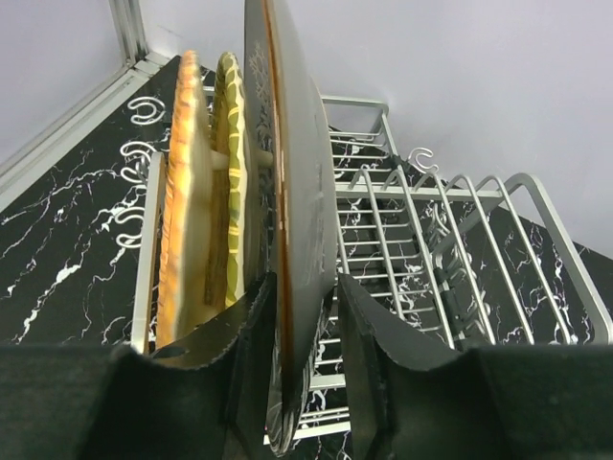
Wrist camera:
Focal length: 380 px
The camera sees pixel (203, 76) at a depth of 0.640 meters.
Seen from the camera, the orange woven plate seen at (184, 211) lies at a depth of 0.117 meters.
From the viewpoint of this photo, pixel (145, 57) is 0.646 meters away.
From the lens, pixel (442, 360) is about 0.068 meters away.
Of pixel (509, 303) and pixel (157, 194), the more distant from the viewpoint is pixel (509, 303).
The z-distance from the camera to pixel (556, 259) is 0.598 meters.
